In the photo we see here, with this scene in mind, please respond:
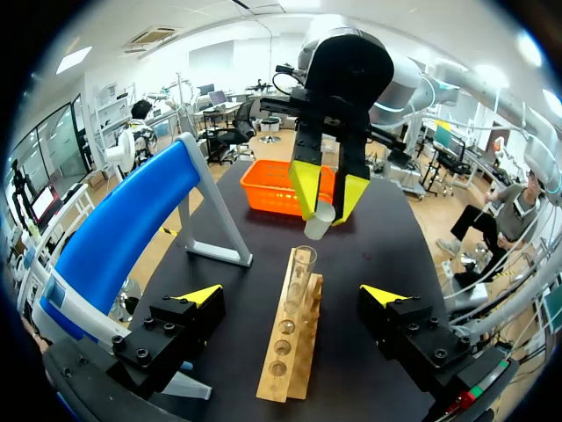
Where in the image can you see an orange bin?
(281, 186)

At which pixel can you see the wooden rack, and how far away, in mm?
(290,344), 201 mm

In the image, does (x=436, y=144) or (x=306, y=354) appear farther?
(x=436, y=144)

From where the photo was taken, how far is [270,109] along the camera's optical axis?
0.150 metres

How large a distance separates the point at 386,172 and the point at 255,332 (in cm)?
223.1

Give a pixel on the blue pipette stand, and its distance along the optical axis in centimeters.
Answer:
(133, 229), 13.9 centimeters

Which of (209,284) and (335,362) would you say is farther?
(209,284)

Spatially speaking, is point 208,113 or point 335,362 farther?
point 208,113

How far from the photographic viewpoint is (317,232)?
0.463 ft

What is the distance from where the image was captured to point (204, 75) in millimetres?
3834

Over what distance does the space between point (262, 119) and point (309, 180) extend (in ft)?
11.738

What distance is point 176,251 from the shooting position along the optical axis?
39.0cm

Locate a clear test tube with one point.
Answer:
(300,266)

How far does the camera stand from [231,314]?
301 mm

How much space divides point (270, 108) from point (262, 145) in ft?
9.666

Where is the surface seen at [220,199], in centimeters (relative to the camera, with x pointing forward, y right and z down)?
(28.4, -11.0, -3.4)

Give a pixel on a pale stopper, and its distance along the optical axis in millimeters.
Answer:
[318,222], 133 millimeters

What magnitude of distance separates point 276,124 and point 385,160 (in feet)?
6.512

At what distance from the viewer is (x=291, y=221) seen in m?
0.484

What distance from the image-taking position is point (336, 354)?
0.252m

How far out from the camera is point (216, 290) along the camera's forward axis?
3.72 inches

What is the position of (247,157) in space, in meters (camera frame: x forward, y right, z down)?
(2.394, -0.576, -0.851)
